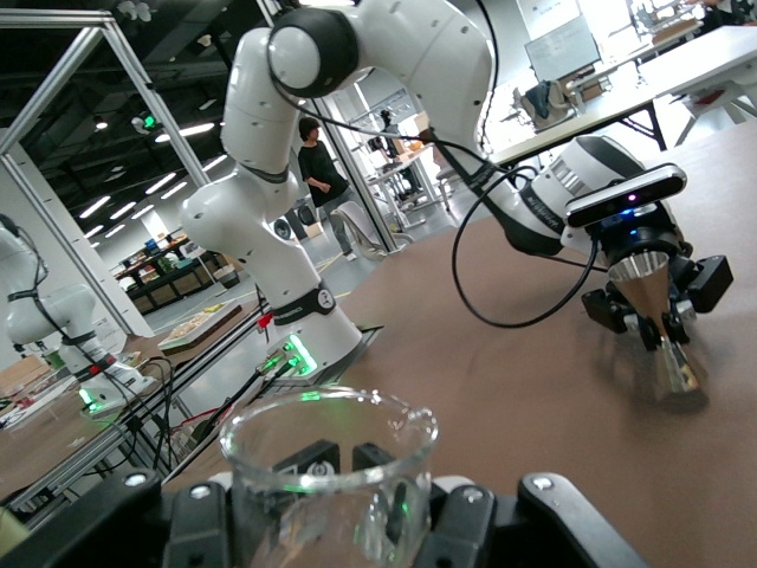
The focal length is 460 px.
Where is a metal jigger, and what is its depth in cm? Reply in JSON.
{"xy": [640, 275], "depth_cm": 40.2}
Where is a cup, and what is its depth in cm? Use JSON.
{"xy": [332, 484], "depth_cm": 10.5}
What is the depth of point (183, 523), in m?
0.099
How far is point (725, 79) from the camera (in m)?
1.876
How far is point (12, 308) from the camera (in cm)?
131.7
